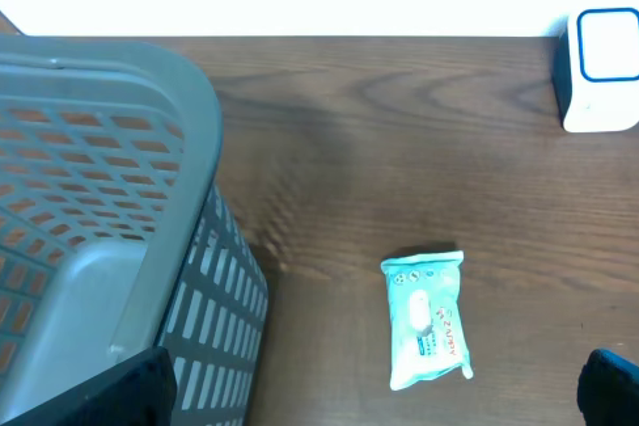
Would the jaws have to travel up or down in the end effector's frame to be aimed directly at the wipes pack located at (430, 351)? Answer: Down.
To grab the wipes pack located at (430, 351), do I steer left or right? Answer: Right.
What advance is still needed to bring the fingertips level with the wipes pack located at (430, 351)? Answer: 0.23 m.
